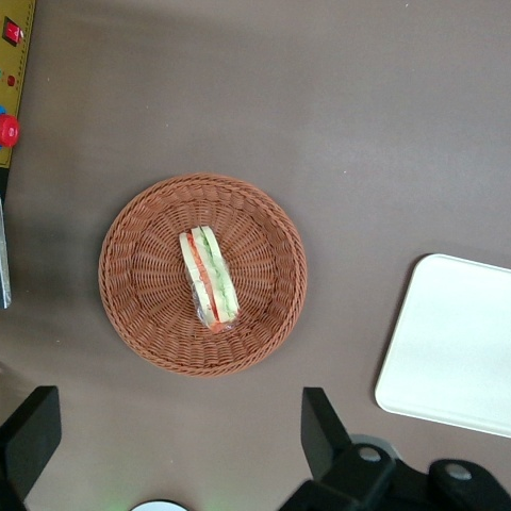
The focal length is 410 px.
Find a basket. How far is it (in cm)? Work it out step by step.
Location: (146, 297)
Edges: (99, 275), (306, 275)
Span in the image = 306 - 99 = 207 px
True span ≈ 29.2 cm
Depth = focal length × true span / span in the image = 410 × 29.2 / 207 = 57.8 cm
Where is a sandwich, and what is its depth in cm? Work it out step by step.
Location: (215, 297)
Edges: (196, 227), (223, 329)
Span in the image = √((223 - 196)² + (329 - 227)²) = 106 px
True span ≈ 14.9 cm
Depth = focal length × true span / span in the image = 410 × 14.9 / 106 = 57.6 cm
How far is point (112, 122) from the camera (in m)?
0.598
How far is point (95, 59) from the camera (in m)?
0.583
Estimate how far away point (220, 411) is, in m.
0.680
